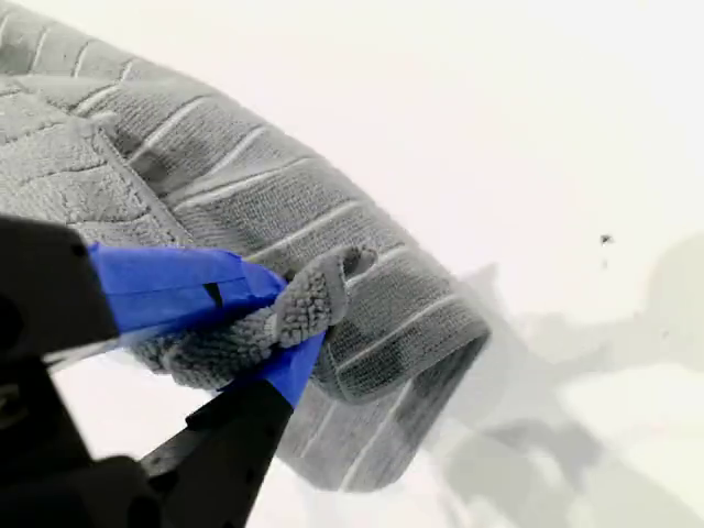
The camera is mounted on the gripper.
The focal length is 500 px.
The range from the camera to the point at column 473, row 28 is 7 inches.
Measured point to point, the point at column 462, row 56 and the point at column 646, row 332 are 5 inches apart.
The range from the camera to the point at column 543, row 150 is 7 inches.
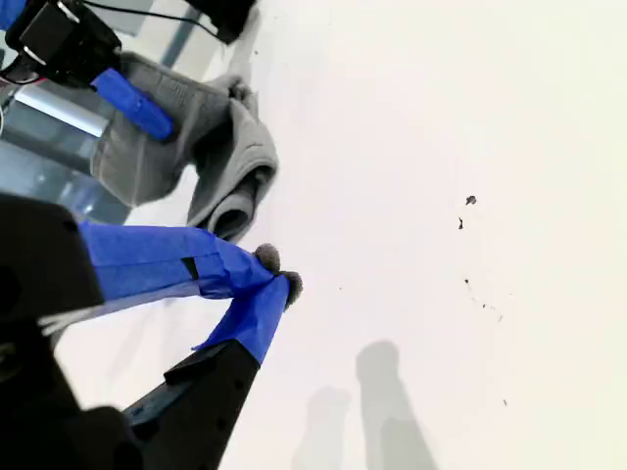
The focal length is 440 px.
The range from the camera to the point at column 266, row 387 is 8 inches.
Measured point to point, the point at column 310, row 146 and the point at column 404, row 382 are 6 inches apart.
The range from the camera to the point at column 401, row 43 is 9 inches.
